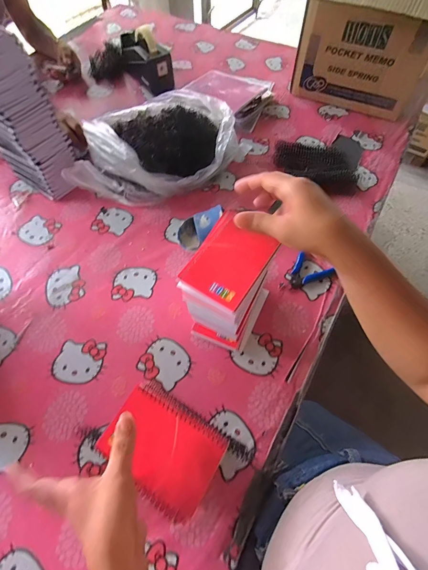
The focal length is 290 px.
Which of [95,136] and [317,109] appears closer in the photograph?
[95,136]

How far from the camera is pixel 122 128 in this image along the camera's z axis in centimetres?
70.1

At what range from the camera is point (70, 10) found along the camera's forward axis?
5.483 ft

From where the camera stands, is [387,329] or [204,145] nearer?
[387,329]

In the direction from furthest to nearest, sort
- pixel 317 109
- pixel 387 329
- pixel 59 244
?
1. pixel 317 109
2. pixel 59 244
3. pixel 387 329

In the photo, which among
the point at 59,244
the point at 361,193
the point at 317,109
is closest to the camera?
the point at 59,244

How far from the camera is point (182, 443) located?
33.5 centimetres

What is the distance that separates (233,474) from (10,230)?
631 millimetres

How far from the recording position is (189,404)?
0.45 metres

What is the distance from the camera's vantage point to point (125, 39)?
87.1 centimetres

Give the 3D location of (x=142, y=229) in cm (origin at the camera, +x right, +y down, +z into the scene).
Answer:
(-15.2, -11.7, 61.7)

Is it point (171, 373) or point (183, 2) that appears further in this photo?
point (183, 2)

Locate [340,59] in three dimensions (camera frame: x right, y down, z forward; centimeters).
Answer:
(32.3, -57.6, 74.3)

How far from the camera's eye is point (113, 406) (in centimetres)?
44.6

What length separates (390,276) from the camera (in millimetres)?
273

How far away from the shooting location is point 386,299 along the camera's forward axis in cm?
28.2

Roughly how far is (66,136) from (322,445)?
2.504ft

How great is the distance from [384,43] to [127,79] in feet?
2.35

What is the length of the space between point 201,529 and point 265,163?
2.313 feet

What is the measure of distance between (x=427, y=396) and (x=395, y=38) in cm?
77.5

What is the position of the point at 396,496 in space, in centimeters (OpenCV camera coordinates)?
(13.3, 15.4, 21.2)

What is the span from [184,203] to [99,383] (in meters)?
0.40

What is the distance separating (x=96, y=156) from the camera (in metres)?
0.64
